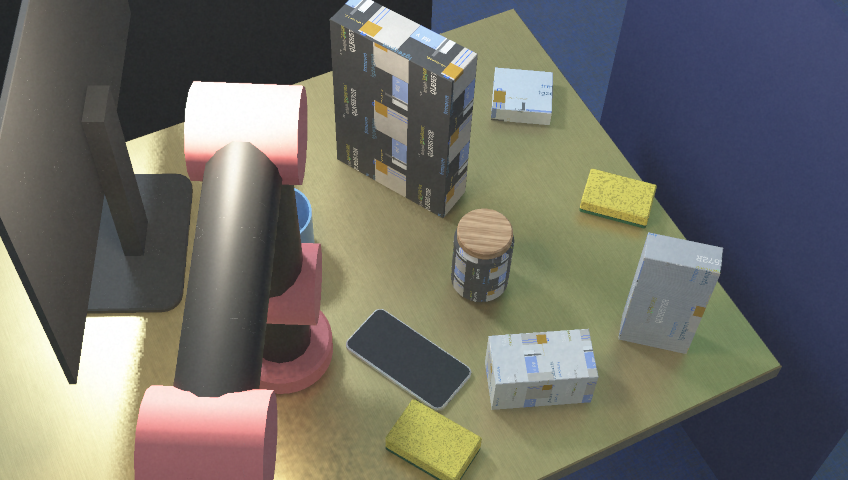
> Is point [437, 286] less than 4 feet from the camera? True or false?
False.
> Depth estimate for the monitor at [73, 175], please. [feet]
4 feet.
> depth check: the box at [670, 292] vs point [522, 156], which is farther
Point [522, 156].
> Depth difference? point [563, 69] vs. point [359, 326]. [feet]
5 feet.
